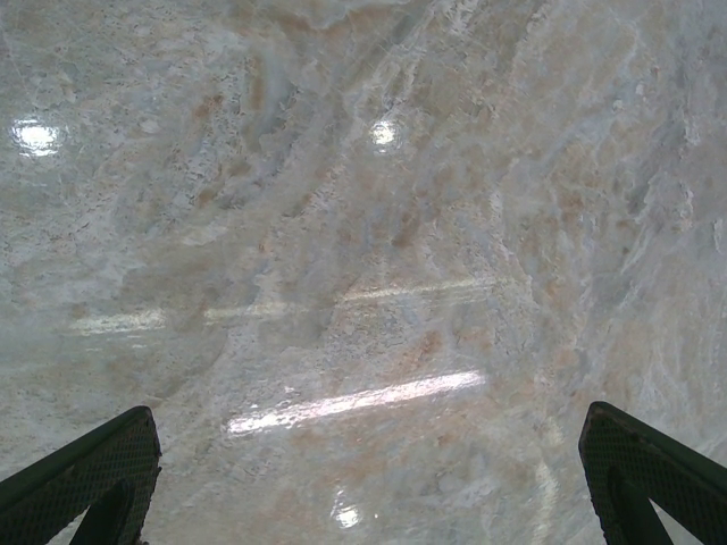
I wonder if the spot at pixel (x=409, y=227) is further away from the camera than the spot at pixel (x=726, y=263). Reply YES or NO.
NO
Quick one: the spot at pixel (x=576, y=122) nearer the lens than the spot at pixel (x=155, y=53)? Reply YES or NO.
NO
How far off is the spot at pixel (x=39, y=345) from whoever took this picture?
16.9 cm
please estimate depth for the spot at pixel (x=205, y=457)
20.5 cm
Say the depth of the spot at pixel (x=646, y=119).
24.0 cm
